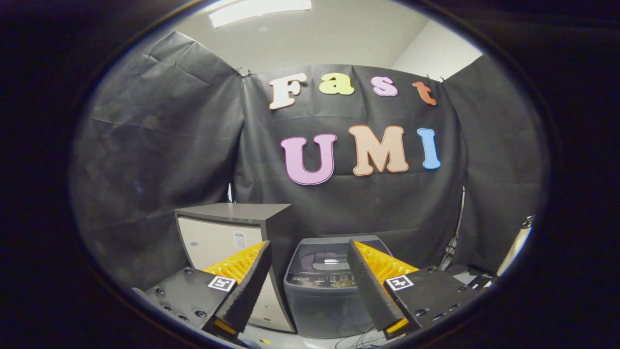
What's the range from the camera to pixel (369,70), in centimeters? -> Roughly 81.0 centimeters
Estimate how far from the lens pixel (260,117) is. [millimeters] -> Roughly 853 millimeters
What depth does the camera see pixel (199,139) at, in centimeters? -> Roughly 59.6 centimeters
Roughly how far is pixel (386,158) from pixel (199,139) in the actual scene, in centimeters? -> Roughly 95.8 centimeters
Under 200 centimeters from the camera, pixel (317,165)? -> Yes
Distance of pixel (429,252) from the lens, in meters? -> Roughly 0.732 meters
